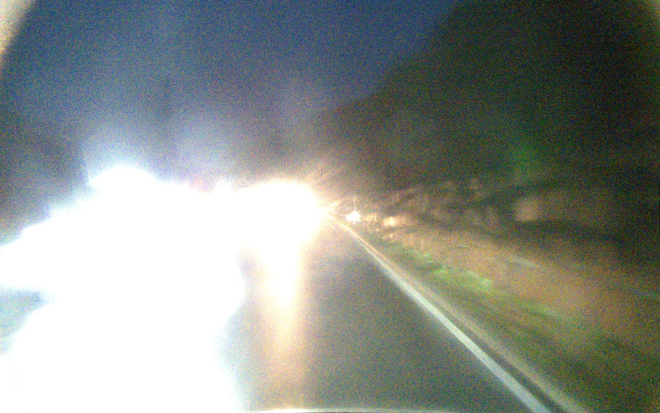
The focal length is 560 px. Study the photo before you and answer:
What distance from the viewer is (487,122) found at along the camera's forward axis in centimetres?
2413

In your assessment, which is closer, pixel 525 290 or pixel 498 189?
pixel 525 290

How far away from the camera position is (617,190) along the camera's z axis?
230 inches

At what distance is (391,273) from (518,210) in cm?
407

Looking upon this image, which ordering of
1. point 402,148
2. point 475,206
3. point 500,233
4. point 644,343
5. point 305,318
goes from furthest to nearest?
point 402,148 → point 475,206 → point 500,233 → point 305,318 → point 644,343

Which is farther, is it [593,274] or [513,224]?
[513,224]

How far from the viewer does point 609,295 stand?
5996 millimetres

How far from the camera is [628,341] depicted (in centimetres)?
535

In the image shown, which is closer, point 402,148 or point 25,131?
point 402,148

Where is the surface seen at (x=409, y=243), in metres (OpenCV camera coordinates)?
(2.44, 1.26, 18.30)

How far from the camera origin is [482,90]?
2649cm

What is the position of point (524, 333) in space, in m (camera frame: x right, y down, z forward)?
(2.12, 1.39, 6.24)

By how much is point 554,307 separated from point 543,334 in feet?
3.47

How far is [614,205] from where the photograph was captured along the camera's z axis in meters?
6.00

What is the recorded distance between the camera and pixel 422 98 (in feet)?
190

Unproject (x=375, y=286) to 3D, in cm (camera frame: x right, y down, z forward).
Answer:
(78, 153, 1069)

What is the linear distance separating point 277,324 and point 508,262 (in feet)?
13.6

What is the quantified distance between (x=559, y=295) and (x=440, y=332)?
163 cm

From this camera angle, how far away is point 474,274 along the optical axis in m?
10.6

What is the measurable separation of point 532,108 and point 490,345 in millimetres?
15610

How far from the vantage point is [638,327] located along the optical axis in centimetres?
535

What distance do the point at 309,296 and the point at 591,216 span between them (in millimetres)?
4779

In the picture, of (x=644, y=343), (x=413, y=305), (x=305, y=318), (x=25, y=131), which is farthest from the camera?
(x=25, y=131)
